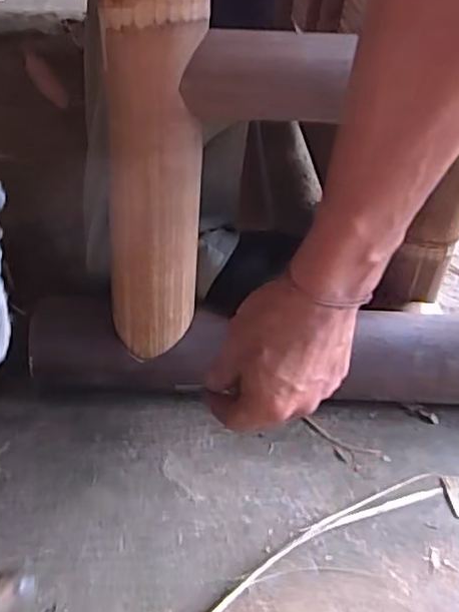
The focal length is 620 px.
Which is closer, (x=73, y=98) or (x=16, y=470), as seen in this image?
(x=16, y=470)

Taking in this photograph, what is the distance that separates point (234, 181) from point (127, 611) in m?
0.333

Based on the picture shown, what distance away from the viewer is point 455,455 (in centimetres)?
49.9

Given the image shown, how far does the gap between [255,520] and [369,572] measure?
7.9 cm

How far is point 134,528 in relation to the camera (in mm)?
422

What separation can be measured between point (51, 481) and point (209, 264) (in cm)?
20.0

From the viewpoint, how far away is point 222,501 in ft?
1.473

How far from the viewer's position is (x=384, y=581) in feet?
1.355

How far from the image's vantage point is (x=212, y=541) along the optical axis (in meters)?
0.422

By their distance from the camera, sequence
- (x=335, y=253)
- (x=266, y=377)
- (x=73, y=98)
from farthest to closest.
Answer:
(x=73, y=98) → (x=266, y=377) → (x=335, y=253)

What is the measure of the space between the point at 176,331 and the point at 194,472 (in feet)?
0.346

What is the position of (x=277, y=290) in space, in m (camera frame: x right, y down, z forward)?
(0.027, -0.009, 0.371)

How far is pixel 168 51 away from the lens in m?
0.337

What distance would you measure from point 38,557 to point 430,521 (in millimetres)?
267

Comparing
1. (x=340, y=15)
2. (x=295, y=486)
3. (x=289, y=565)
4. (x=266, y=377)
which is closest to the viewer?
(x=266, y=377)

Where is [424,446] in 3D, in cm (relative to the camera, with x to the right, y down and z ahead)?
(15.0, 10.9, 50.3)

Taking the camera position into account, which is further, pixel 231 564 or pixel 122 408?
pixel 122 408

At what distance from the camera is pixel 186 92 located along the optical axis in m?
0.361

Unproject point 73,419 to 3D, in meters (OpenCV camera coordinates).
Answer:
(-0.126, 0.090, 0.489)

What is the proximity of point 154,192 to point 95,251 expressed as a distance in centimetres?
12.9

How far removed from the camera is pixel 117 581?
39.4 cm

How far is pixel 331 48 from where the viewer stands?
343 millimetres
